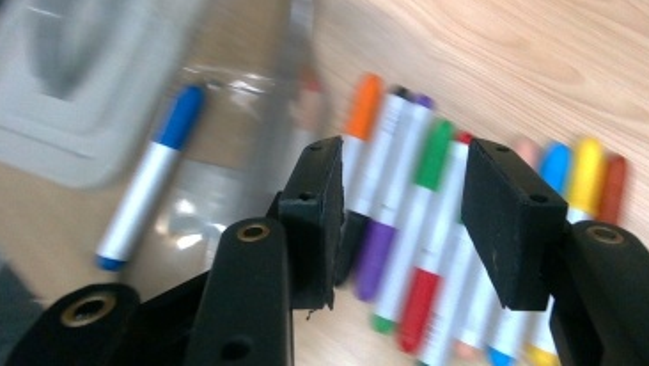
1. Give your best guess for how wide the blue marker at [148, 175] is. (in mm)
19 millimeters or so.
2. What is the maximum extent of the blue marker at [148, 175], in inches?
It measures roughly 5.4 inches.
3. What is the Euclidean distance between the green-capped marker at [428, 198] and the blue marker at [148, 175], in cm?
Straight line: 19.1 centimeters.
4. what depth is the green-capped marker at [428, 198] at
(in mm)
Approximately 240 millimeters.
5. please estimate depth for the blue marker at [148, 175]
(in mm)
About 265 millimeters from the camera.
